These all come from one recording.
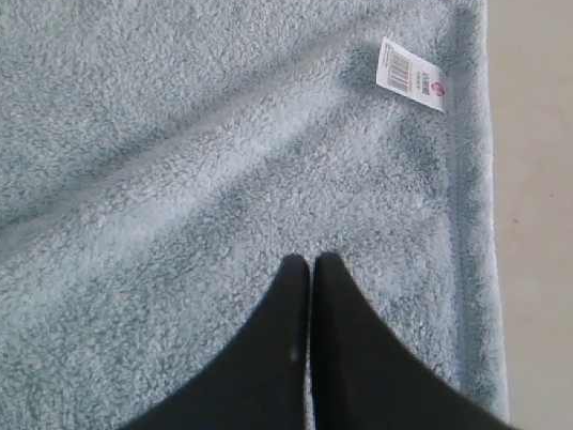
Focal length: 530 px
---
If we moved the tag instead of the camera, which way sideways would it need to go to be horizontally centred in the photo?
Left

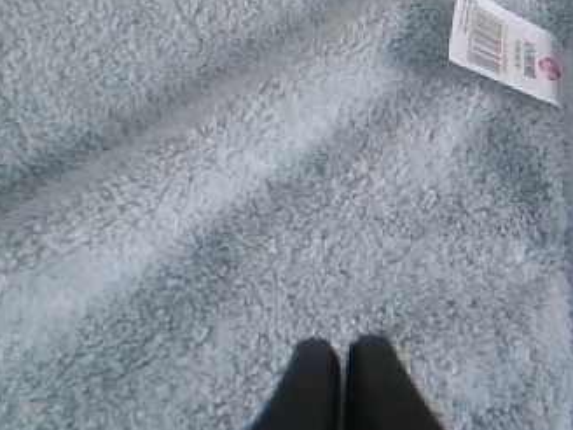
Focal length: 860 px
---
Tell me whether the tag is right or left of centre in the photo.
Right

